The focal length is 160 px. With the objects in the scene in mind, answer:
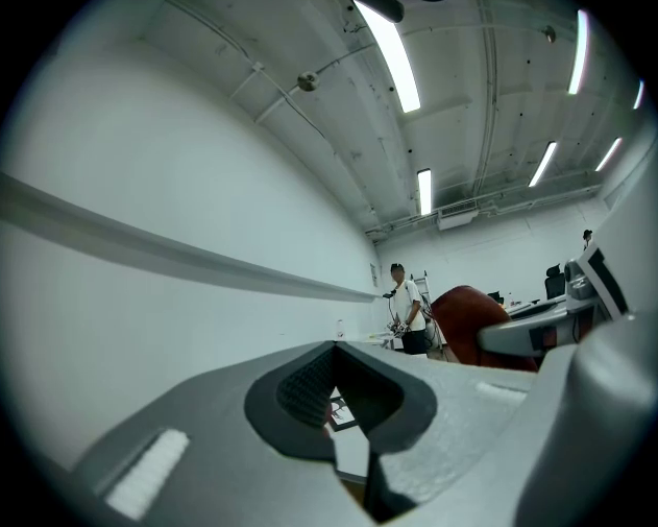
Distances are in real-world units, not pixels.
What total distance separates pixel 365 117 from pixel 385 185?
1284 millimetres

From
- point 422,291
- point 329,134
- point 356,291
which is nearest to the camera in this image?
point 329,134

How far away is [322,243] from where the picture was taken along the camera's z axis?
184.7 cm

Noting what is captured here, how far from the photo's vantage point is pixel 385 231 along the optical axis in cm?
358.3

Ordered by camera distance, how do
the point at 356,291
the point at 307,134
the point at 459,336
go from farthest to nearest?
the point at 356,291 > the point at 307,134 > the point at 459,336

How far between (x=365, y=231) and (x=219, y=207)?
127.15 inches

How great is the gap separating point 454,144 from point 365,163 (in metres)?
1.586

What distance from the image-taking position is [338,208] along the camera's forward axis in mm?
2614

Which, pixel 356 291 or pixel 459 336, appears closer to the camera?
pixel 459 336

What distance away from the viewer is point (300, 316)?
1438mm

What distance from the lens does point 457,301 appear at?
0.156 metres

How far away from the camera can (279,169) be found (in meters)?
1.473

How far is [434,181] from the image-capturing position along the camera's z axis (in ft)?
8.346

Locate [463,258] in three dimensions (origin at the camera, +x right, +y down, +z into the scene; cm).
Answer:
(314.3, -11.8, 300.2)

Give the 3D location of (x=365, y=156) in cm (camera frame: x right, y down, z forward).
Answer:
(54.5, -162.2, 206.0)

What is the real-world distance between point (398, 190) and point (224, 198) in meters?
2.915

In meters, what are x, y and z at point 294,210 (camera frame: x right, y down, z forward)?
(-0.350, -0.541, 1.530)

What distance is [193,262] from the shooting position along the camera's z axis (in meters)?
0.771

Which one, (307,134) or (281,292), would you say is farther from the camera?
(307,134)

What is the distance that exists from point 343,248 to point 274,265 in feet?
4.465

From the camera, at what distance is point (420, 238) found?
11.924ft

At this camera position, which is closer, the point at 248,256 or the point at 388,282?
the point at 248,256

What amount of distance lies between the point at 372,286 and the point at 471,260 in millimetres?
2493
